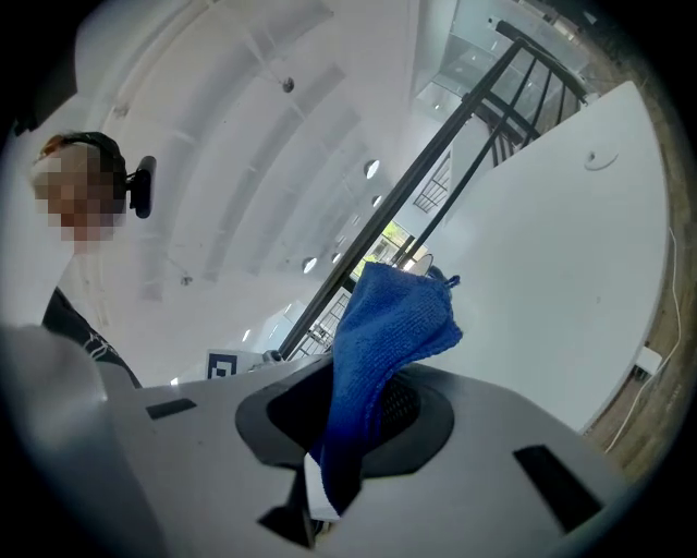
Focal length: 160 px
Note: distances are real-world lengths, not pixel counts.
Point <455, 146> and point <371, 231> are 244cm apart.
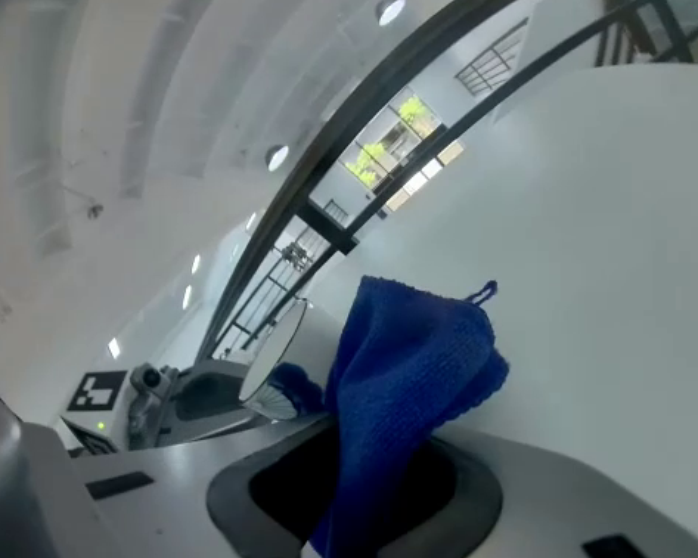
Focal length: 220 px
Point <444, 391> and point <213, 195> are 554cm apart.
